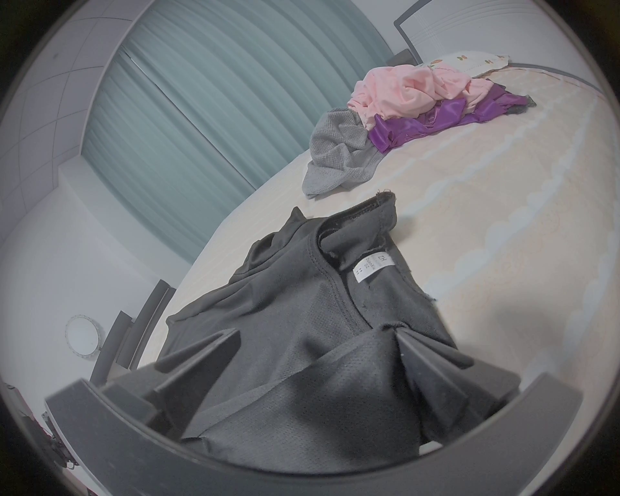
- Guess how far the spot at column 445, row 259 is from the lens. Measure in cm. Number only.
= 9.5
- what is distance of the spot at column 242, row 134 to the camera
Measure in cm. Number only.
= 118.2
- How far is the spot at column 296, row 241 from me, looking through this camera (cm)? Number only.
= 18.6
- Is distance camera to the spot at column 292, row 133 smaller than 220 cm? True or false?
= True
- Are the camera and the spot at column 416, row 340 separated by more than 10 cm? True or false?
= False
